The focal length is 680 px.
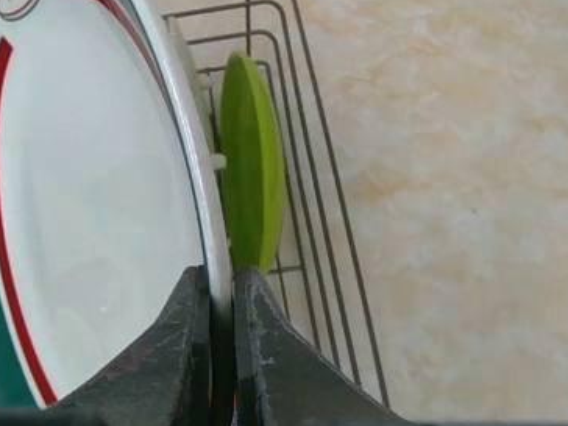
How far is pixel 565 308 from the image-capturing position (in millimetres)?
477

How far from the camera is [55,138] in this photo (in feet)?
0.711

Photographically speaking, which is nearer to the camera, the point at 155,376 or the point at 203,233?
the point at 155,376

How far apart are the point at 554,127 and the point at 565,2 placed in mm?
121

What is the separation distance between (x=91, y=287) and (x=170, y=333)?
0.122 metres

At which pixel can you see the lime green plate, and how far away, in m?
(253, 159), 0.368 m

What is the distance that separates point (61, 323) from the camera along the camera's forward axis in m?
0.231

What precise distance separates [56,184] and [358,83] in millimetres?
361

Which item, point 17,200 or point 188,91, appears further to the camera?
point 17,200

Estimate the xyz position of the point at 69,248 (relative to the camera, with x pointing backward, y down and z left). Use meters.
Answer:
(-0.222, 0.012, 0.072)

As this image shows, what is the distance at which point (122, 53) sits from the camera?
0.183 metres

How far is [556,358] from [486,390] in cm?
5.3

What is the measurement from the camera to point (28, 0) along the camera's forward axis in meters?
0.202

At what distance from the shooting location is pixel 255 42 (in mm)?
558

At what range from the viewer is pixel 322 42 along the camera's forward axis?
55.7 cm

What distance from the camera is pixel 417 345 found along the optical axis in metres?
0.468

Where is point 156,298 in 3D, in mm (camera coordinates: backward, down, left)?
(-189, 24, 36)

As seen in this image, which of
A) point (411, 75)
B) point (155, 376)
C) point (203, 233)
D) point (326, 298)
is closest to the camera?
point (155, 376)
